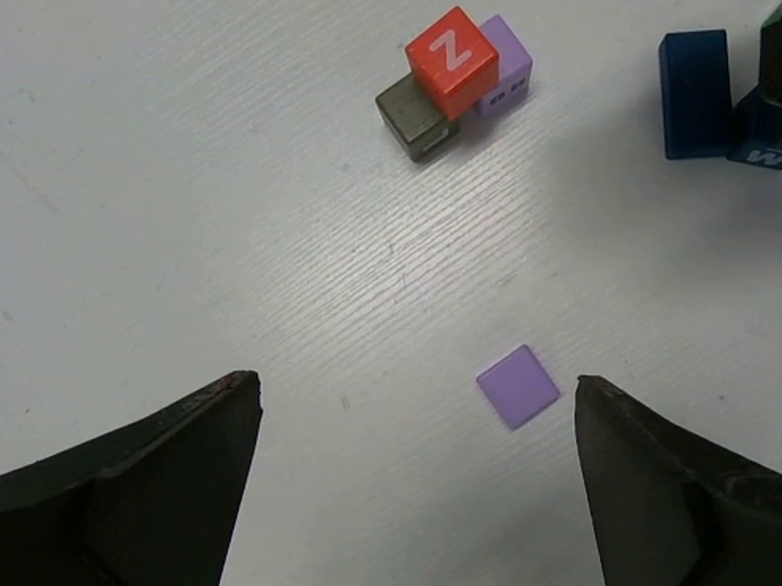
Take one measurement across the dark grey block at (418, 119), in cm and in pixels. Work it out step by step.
Actual size ≈ 3.7 cm
Opposite edges: (393, 84), (438, 147)
Size in the image = √((438 − 393)² + (147 − 84)²) = 77 px
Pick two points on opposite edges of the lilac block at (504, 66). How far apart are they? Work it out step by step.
Actual size ≈ 4.0 cm
Opposite edges: (502, 109), (507, 24)
Size in the image = √((507 − 502)² + (109 − 24)²) = 85 px
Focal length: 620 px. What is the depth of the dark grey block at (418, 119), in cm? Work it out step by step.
Depth = focal length × actual size ÷ size in the image = 620 × 3.7 ÷ 77 = 29.8 cm
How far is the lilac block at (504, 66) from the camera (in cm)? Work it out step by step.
Depth = focal length × actual size ÷ size in the image = 620 × 4.0 ÷ 85 = 29.2 cm
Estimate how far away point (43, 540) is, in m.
0.070
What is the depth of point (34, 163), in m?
0.337
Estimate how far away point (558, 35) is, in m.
0.319
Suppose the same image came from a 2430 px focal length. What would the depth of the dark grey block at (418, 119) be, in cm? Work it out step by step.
Depth = focal length × actual size ÷ size in the image = 2430 × 3.7 ÷ 77 = 116.8 cm
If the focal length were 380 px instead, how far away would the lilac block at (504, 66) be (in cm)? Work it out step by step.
Depth = focal length × actual size ÷ size in the image = 380 × 4.0 ÷ 85 = 17.9 cm
